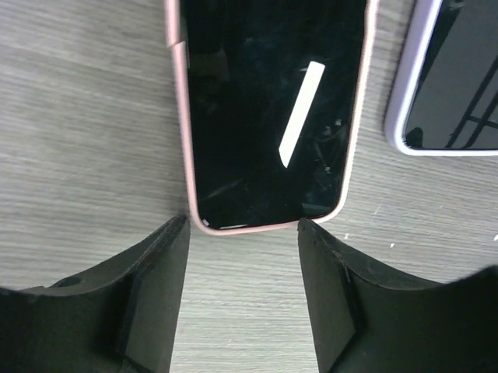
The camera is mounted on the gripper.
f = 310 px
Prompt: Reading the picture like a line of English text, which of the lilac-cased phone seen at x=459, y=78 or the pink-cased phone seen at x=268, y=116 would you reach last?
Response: the lilac-cased phone

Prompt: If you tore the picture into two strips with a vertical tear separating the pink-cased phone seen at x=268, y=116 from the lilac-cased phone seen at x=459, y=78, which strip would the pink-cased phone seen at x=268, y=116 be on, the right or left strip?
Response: left

